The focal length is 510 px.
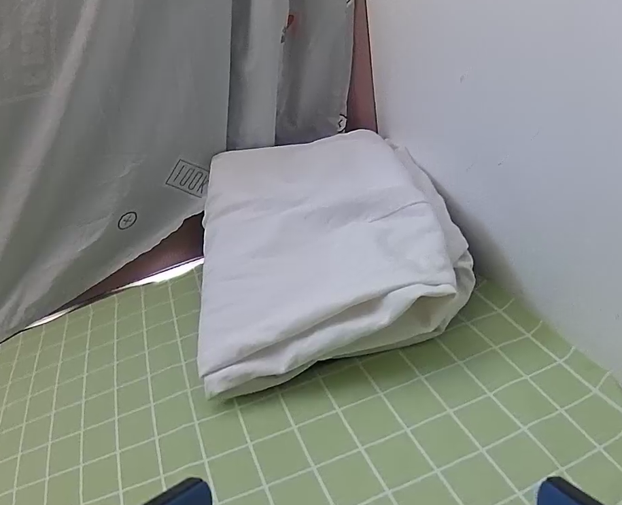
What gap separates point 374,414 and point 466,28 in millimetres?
350

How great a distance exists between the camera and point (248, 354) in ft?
1.219

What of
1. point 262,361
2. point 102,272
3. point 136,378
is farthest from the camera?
point 102,272

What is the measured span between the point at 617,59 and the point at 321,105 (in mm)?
442

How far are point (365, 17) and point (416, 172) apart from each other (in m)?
0.240

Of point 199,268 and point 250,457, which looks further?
point 199,268

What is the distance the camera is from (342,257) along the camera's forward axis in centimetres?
43.5

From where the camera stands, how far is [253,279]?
0.450 metres

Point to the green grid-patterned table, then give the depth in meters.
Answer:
(368, 463), 0.301 meters

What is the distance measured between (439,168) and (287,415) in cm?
32.4

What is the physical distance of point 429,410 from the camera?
1.093ft

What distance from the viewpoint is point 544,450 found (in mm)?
273

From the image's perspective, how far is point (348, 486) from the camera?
28.6 cm

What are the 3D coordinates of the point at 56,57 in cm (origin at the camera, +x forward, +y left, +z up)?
(53.4, 31.3, 25.2)

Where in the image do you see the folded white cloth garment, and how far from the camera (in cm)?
[327, 259], 43.9 cm

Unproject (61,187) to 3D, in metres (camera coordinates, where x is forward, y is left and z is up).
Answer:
(0.600, 0.323, 0.096)

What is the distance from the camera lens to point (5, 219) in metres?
0.583

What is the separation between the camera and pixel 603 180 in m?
0.316

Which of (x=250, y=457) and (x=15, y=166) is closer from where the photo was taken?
(x=250, y=457)
